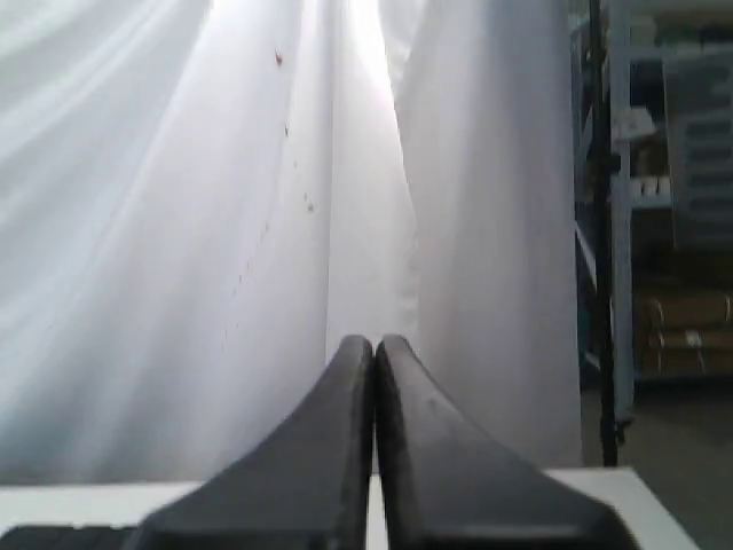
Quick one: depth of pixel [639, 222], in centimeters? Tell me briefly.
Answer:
Looking through the camera, pixel [639, 222] is about 288.6cm away.
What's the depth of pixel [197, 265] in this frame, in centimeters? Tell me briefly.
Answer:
The depth of pixel [197, 265] is 90.3cm.
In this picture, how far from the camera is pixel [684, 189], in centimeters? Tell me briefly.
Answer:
Looking through the camera, pixel [684, 189] is about 103.0cm away.
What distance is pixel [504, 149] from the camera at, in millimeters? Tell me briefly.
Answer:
Pixel [504, 149] is at a depth of 909mm.
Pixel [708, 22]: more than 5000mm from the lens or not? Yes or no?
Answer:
No.
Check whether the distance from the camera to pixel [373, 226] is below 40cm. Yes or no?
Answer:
No.
